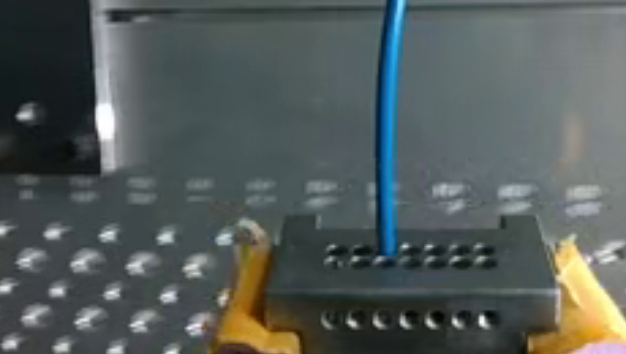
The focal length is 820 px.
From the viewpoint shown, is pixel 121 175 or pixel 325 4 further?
pixel 121 175

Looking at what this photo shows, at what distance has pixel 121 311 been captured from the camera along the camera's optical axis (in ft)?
0.933

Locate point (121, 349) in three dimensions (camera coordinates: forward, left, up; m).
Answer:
(0.289, 0.065, -0.059)

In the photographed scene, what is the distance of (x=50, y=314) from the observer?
0.292 metres

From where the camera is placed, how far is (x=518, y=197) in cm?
23.9

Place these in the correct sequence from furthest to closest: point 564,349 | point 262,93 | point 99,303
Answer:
point 99,303 → point 262,93 → point 564,349

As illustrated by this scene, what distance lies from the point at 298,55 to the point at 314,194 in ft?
0.142

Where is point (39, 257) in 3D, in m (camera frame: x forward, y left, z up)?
(0.288, 0.091, -0.027)

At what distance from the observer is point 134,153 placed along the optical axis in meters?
0.271

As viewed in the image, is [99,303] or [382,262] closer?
[382,262]

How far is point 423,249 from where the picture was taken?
0.122 meters

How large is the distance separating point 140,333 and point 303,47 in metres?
0.113

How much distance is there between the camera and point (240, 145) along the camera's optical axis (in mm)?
260

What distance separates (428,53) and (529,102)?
0.107ft

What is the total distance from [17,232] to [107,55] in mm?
71

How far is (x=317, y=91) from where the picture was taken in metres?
0.249

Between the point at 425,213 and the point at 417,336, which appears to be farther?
the point at 425,213

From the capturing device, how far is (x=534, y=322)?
4.38 inches

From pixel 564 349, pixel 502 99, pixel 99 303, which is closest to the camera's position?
pixel 564 349

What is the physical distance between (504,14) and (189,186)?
0.113 metres

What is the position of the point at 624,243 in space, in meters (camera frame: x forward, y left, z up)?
(0.234, -0.091, -0.020)

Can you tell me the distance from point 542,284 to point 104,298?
203 mm

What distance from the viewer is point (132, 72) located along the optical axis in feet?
0.869
